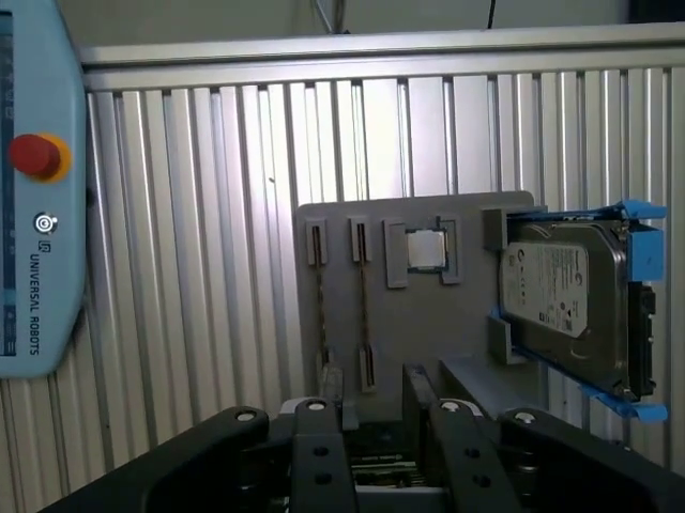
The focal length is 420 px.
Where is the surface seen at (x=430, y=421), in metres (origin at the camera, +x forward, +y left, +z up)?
(0.111, -0.023, -0.042)

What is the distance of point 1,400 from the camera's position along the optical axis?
0.362 m

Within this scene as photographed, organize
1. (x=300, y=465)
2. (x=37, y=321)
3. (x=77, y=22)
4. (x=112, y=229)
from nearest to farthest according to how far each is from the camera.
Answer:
1. (x=300, y=465)
2. (x=37, y=321)
3. (x=112, y=229)
4. (x=77, y=22)

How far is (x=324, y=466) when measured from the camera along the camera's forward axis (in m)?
0.088

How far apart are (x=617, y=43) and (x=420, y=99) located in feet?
0.591

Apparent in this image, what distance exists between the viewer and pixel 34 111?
311 mm

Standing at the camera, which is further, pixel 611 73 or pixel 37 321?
pixel 611 73

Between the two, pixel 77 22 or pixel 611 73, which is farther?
pixel 77 22

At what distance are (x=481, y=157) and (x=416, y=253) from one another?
0.103 m

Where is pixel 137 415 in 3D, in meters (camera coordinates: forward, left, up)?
(0.369, 0.181, -0.135)

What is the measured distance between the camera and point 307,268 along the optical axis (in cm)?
35.9

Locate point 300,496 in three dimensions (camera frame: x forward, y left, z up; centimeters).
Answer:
(7.7, 0.8, -4.3)

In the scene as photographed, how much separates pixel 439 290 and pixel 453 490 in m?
0.293

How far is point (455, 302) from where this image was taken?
14.48 inches

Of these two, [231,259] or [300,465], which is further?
[231,259]

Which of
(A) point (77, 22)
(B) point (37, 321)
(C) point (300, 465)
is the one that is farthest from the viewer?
(A) point (77, 22)

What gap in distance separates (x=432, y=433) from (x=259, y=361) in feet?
0.933

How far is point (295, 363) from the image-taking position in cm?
37.3

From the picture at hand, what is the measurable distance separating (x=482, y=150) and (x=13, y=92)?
0.371m

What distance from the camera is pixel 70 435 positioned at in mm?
368

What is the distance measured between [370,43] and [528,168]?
0.569 ft

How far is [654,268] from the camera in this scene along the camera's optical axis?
0.717 ft

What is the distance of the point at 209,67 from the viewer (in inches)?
13.69
